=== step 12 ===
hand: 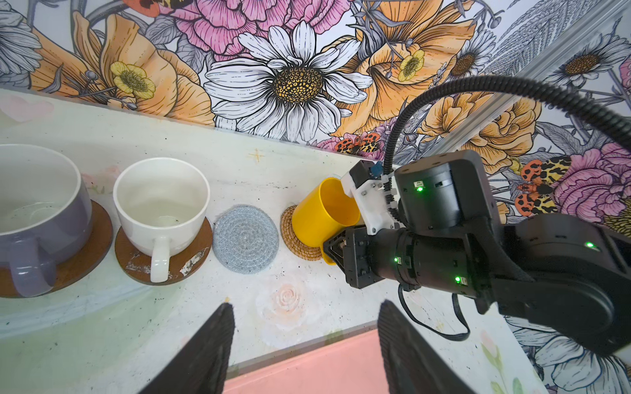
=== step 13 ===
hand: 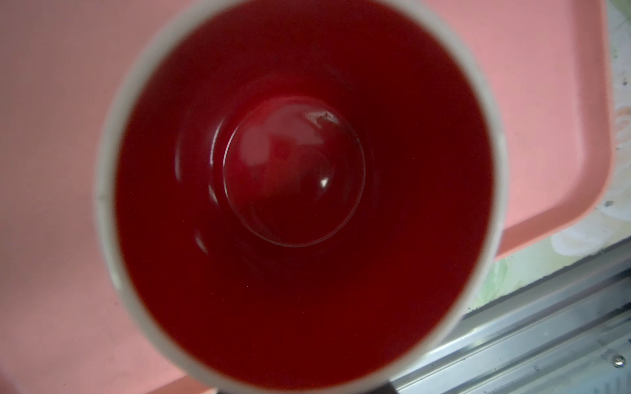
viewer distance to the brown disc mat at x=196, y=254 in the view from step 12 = 29.9 centimeters
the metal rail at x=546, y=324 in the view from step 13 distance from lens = 17.1 centimeters
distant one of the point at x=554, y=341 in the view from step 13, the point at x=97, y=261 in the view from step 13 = the point at x=554, y=341 in the view from step 13
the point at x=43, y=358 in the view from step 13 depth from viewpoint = 12.6 centimeters
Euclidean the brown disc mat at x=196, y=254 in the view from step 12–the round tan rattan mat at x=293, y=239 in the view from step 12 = 15.3 centimeters
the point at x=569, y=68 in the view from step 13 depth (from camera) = 13.3 centimeters
